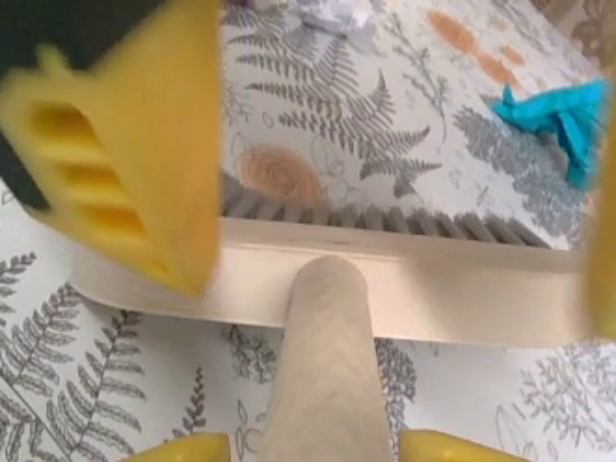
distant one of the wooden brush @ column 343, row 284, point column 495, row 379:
Point column 495, row 379
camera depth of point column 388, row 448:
103 millimeters
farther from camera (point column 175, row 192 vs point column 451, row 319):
Point column 451, row 319
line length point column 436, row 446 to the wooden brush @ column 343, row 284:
94 millimeters
